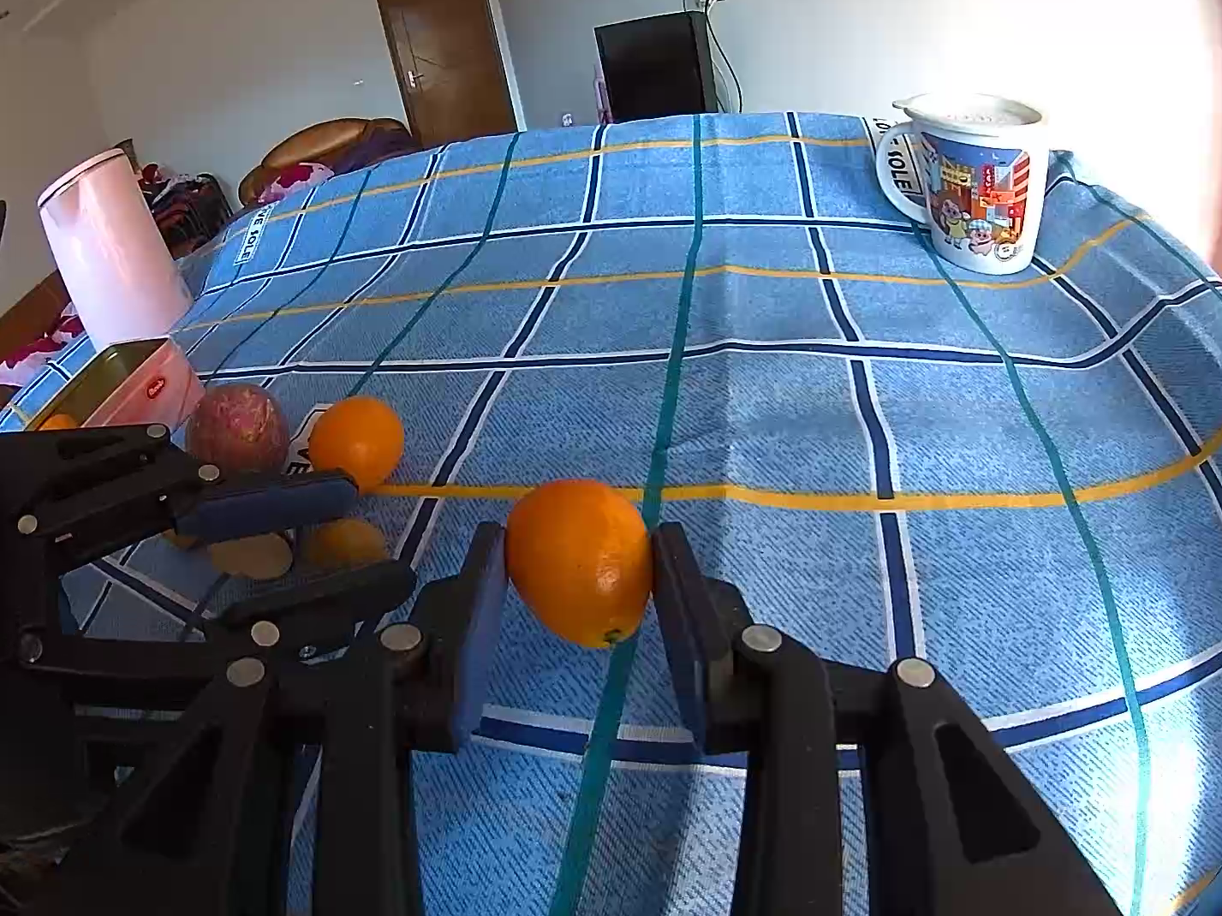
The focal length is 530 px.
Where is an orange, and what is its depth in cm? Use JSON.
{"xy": [580, 562], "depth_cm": 10.5}
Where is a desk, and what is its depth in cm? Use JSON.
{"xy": [825, 369], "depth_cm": 19.2}
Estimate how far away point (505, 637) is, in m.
0.134
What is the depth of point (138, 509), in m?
0.105
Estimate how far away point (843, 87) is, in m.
1.018
